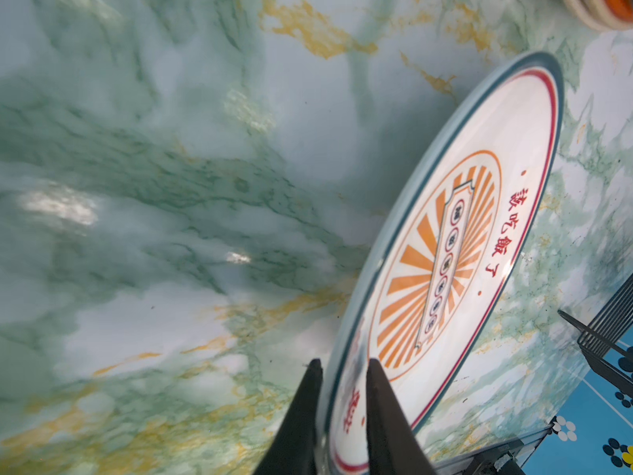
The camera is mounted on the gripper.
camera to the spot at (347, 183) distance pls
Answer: 106 millimeters.
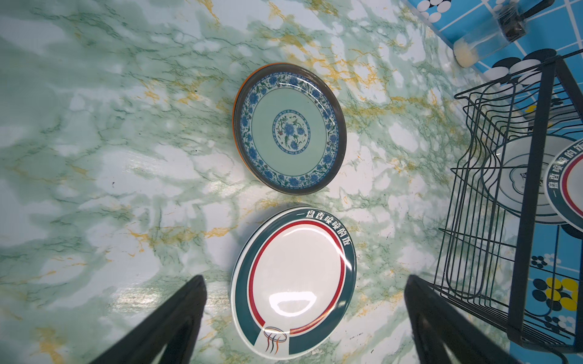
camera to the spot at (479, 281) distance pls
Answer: 513 millimeters.
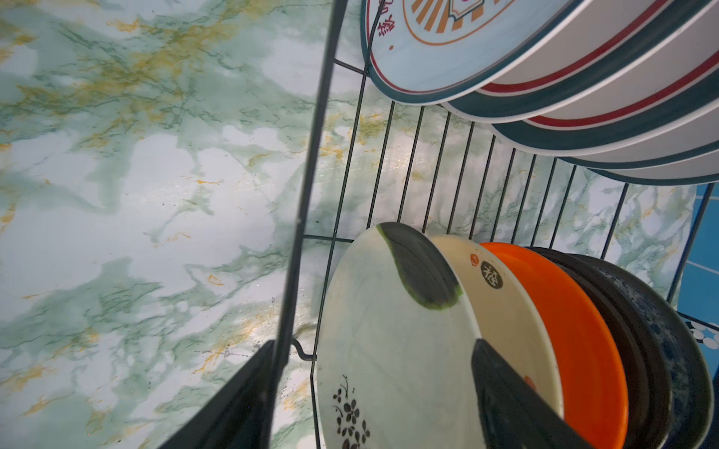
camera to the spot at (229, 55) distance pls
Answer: 173 millimeters.
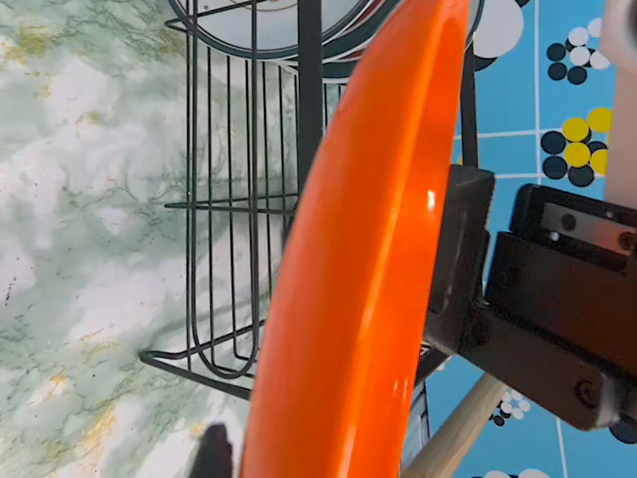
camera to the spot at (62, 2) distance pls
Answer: 316 millimeters.
